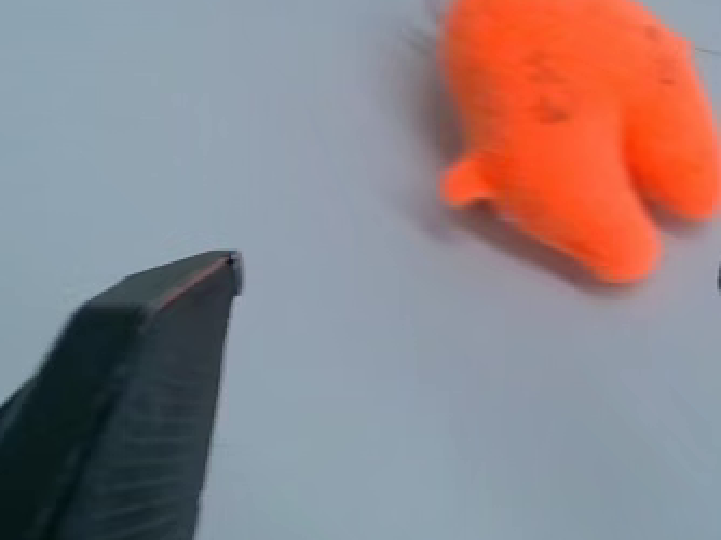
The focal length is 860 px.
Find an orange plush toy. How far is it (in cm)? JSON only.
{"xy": [577, 122], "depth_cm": 23.0}
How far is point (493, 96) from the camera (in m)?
0.230
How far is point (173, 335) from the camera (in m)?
0.078
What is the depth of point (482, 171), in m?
0.232
